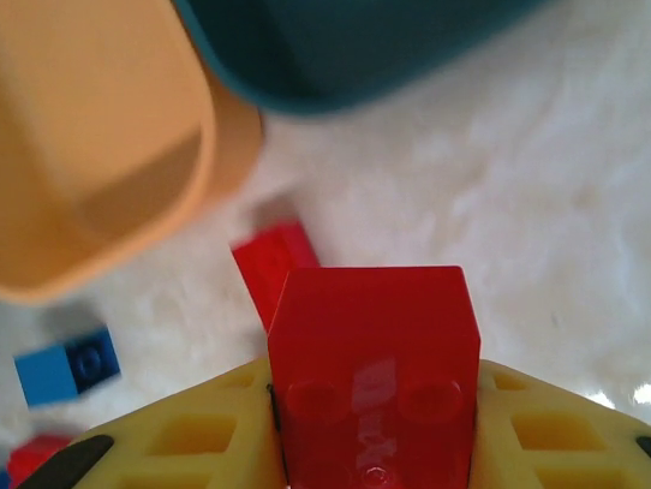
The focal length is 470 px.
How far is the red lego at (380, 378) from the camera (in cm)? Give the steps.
Physical span ≈ 3.0 cm
Opposite edges: (273, 378), (477, 378)
Span in the image = 477 - 273 = 204 px
Depth = focal length · physical span / span in the image = 470 · 3.0 / 204 = 6.9 cm
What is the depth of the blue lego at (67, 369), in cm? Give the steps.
Physical span ≈ 3.1 cm
Opposite edges: (59, 344), (77, 396)
Span in the image = √((77 - 59)² + (396 - 344)²) = 55 px
Depth = focal length · physical span / span in the image = 470 · 3.1 / 55 = 26.5 cm
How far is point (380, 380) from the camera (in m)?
0.070
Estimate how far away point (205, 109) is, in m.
0.182
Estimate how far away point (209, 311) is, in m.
0.267
